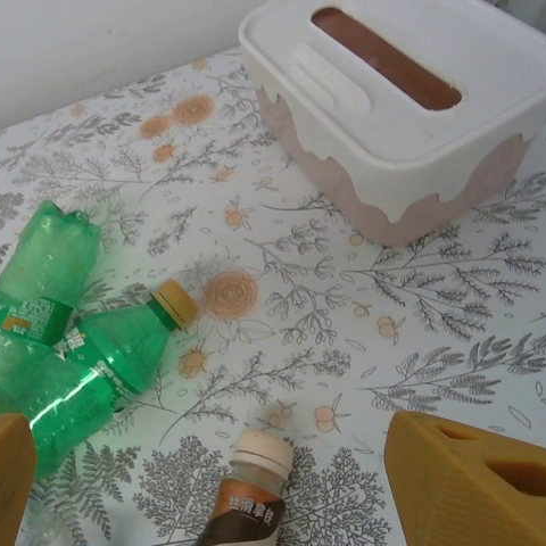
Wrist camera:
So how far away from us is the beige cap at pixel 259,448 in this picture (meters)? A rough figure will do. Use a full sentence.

Looking through the camera, the beige cap at pixel 259,448 is about 0.24 m away.

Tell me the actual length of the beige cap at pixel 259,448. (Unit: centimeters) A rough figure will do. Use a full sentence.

The true length of the beige cap at pixel 259,448, not its pixel size, is 3 cm.

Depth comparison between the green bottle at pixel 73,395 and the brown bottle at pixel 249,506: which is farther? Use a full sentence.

Of the green bottle at pixel 73,395 and the brown bottle at pixel 249,506, the one with the larger depth is the green bottle.

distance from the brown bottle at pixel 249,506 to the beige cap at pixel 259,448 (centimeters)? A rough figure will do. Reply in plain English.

Straight-line distance, the brown bottle at pixel 249,506 to the beige cap at pixel 259,448: 3 cm.

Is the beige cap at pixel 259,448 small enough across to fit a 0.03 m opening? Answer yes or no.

yes

